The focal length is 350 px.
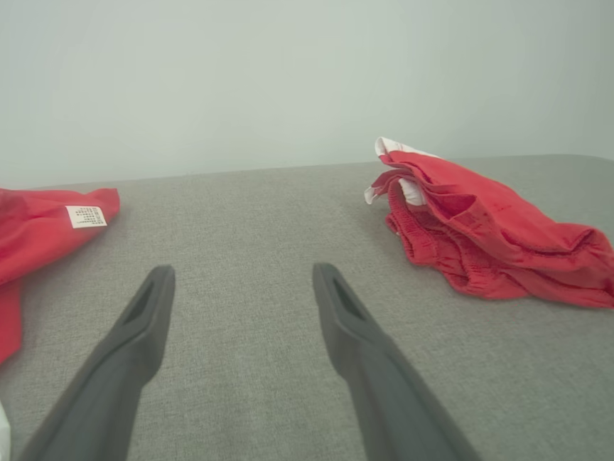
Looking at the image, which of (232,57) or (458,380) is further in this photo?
(232,57)

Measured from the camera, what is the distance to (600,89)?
0.76 m

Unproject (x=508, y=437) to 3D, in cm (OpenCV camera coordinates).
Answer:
(11.3, 11.7, 20.8)

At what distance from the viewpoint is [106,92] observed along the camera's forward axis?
48.5 cm

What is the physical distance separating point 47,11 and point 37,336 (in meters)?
0.44

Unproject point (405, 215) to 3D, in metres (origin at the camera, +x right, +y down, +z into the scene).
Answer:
(0.083, -0.012, 0.323)

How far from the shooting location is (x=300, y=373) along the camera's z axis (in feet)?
0.70

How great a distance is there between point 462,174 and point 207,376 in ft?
0.81

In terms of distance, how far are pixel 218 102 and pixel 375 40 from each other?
0.26 meters

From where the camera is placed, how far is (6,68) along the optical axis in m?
0.43

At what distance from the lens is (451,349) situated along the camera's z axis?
0.25 metres

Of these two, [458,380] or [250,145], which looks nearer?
[458,380]

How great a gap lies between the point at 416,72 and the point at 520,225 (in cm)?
44.1

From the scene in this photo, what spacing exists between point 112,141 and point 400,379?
1.923 ft

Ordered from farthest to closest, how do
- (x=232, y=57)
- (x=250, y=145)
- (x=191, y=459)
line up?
(x=250, y=145)
(x=232, y=57)
(x=191, y=459)

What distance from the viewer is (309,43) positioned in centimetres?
54.7

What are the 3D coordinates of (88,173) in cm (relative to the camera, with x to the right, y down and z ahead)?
(-36.0, -9.5, 53.8)

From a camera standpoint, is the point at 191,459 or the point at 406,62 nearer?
the point at 191,459

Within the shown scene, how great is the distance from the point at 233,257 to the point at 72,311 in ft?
0.42

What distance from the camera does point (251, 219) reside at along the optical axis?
341mm

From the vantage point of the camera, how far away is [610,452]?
8.40 inches

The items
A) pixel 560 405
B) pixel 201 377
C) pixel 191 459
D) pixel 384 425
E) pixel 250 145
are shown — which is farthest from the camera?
pixel 250 145

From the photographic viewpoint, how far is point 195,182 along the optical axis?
40.6 centimetres
